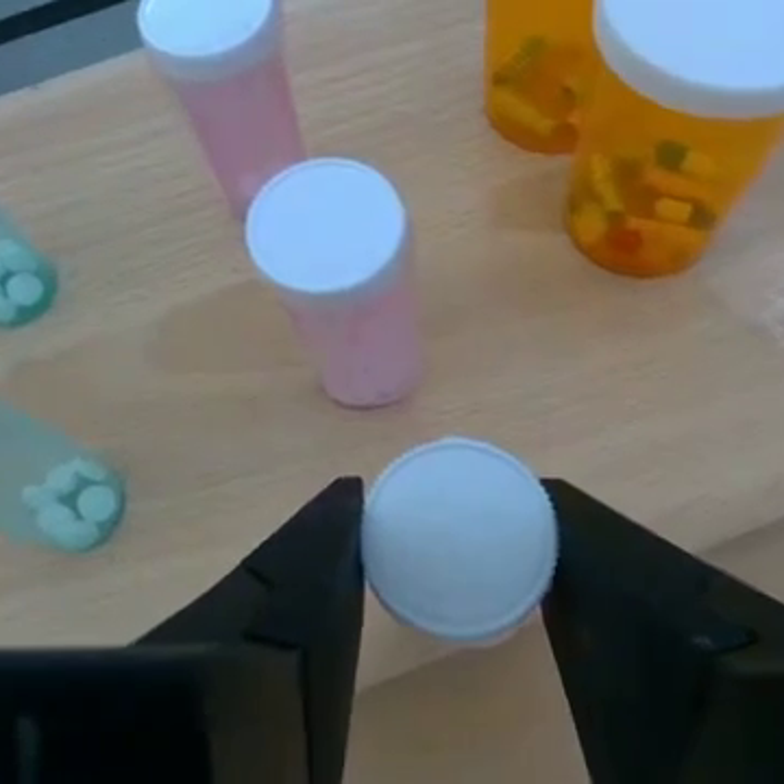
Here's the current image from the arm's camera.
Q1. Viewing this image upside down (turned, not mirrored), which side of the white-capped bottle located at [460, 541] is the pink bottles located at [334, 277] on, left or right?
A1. right

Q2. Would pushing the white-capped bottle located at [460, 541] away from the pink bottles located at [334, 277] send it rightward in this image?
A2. yes

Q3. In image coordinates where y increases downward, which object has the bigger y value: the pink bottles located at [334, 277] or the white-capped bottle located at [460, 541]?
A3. the white-capped bottle

